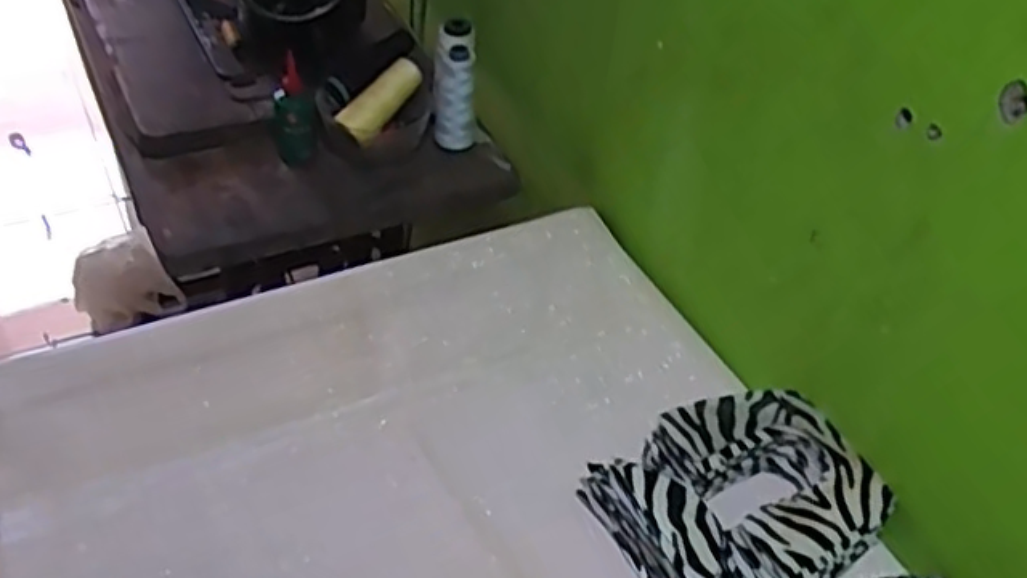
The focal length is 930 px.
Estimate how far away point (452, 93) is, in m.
0.99
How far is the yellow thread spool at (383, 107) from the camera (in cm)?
99.7
